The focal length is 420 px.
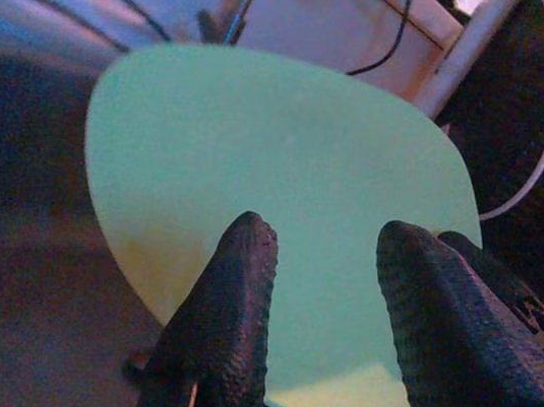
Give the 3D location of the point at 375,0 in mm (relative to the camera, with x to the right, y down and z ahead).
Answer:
(140, -276, 555)

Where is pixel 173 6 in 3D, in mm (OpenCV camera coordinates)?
(-109, -218, 461)

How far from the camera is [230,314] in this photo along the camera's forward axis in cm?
6.6

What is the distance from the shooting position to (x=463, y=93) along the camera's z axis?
54.6cm

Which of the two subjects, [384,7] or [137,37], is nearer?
[137,37]

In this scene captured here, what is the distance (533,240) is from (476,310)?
485mm

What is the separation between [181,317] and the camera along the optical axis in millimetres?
67

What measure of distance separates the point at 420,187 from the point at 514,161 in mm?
306

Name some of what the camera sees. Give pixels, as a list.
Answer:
- plate (266, 164)

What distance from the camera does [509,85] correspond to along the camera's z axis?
1.627ft

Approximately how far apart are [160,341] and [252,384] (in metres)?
0.016

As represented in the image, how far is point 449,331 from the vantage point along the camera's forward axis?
0.063 meters

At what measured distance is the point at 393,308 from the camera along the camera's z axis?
8.7 cm

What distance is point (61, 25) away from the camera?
1.360 feet

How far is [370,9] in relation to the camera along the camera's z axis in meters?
0.561

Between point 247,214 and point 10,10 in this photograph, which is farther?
point 10,10

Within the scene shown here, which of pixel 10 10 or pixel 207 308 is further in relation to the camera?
pixel 10 10
